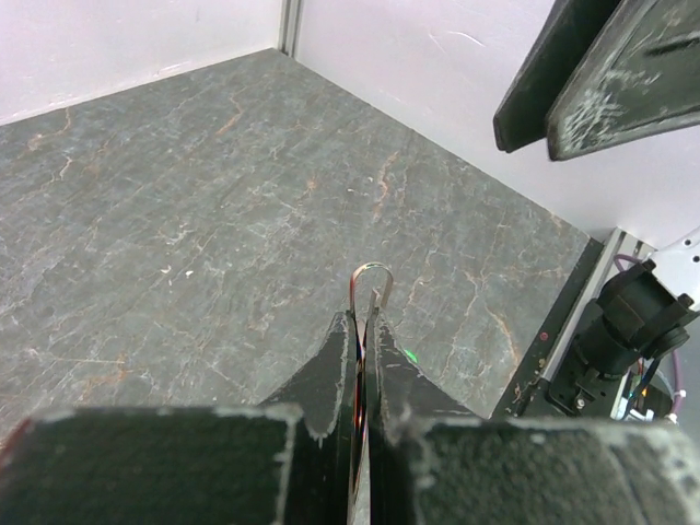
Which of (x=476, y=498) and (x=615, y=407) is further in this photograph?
(x=615, y=407)

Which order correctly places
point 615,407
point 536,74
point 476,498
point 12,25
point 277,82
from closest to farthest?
point 476,498, point 536,74, point 615,407, point 12,25, point 277,82

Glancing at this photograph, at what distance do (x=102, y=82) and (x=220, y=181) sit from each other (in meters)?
0.26

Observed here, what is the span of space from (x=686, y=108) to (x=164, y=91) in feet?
2.55

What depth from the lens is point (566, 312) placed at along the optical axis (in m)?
0.62

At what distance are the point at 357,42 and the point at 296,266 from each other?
1.733 ft

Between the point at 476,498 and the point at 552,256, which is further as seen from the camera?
the point at 552,256

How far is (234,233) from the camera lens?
587 mm

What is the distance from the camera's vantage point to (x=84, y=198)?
575 millimetres

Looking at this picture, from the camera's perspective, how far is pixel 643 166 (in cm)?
70.0

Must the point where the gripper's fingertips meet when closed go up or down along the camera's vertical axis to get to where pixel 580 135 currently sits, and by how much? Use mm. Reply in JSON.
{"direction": "up", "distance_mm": 54}

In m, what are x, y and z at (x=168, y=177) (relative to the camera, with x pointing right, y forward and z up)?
(-0.237, 0.630, 0.111)

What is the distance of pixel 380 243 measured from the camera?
0.63m

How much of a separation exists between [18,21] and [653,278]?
31.05 inches

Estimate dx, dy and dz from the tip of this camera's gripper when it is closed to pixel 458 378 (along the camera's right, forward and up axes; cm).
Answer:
(11.5, 36.2, -10.8)

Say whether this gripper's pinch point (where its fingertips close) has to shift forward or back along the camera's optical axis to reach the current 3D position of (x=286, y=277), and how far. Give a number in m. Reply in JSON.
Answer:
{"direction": "forward", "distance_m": 0.408}

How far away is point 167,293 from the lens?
0.51 metres

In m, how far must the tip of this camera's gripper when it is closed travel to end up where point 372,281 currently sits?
0.43

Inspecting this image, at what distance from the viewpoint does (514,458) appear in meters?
0.03

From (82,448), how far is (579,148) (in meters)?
0.13

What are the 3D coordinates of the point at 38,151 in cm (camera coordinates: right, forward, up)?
(-39.5, 61.2, 14.1)

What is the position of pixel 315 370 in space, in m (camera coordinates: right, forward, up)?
(-0.007, 0.099, -0.023)

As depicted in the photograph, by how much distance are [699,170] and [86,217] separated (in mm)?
820

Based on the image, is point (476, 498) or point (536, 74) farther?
point (536, 74)

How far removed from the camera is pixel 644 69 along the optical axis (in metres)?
0.12

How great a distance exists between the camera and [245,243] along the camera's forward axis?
22.82 inches

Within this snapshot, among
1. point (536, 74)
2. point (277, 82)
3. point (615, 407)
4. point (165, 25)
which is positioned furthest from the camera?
point (277, 82)
